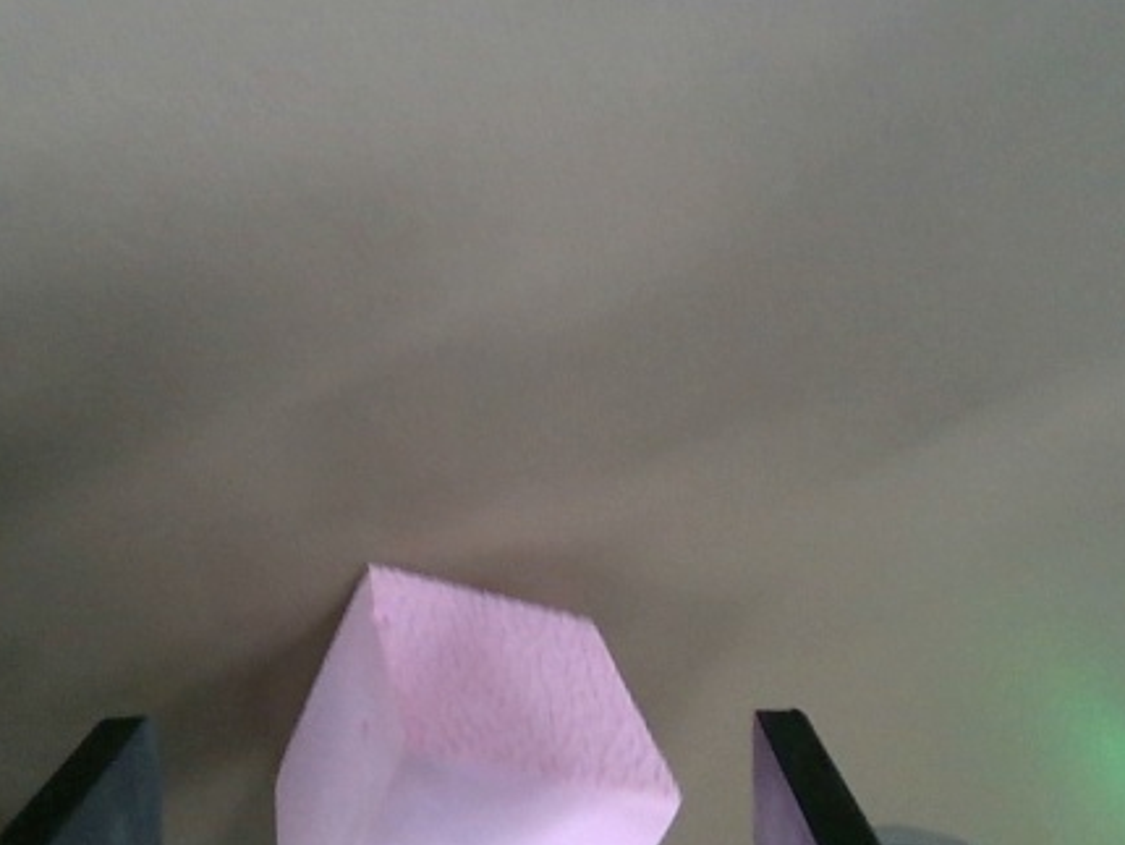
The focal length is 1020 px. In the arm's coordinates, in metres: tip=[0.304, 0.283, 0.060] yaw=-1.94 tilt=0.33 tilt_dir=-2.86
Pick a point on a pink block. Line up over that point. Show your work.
Pink block: at (469, 801)
Where the gripper would land: (414, 525)
Gap right in the image ≈ 0.001 m
Gap up in the image ≈ -0.021 m
Image right, in the arm's axes = (cos(yaw), sin(yaw)) = (cos(-1.94), sin(-1.94)) = (-0.361, -0.933)
Image up, in the arm's axes = (-sin(yaw), cos(yaw)) = (0.933, -0.361)
Move = gap right × image right + gap up × image up = 0.001 × (-0.361, -0.933) + (-0.021) × (0.933, -0.361) = (-0.020, 0.007) m
Target = tip + move = (0.304, 0.283) + (-0.020, 0.007) = (0.284, 0.290) m
Distance to move = √((-0.020)² + 0.007²) = 0.021 m
Already lined up (within 0.02 m)? 0.021 ≥ 0.02, so no
